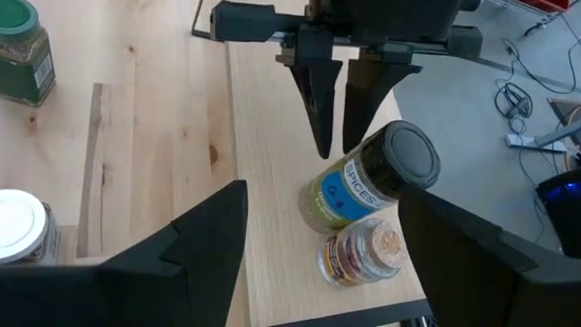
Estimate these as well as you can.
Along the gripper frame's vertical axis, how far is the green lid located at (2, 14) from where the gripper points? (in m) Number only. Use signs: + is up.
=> 0.05
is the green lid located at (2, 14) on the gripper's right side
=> No.
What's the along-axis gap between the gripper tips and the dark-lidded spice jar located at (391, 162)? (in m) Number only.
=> 0.08
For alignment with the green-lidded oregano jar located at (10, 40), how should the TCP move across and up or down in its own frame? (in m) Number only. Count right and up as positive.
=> [-0.24, 0.03]
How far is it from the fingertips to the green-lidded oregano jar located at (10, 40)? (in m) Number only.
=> 0.31
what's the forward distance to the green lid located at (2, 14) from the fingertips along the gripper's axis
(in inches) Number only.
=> 8
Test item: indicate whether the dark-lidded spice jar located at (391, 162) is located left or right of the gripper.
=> right
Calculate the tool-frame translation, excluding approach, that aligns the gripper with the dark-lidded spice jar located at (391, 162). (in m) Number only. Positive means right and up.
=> [0.04, -0.02]
